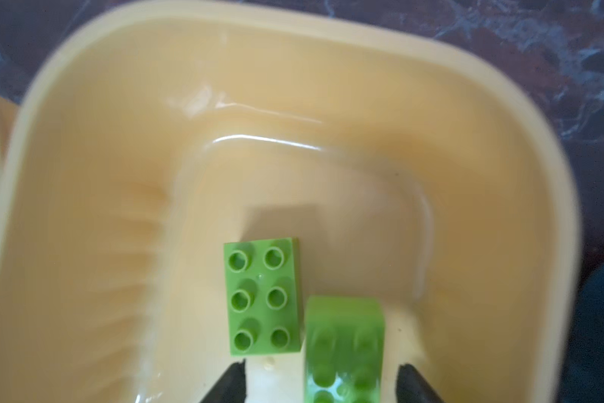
Shift the hand to face the lime green lego at column 260, row 264: how much over and up or down in millimeters? Roughly is fine.
=> 23 millimetres to the left, 25 millimetres up.
How far ahead of the fingertips is the lime green lego at column 260, row 264, measured along the gripper's pointing direction in millimeters? Roughly is fine.
=> 31 millimetres.
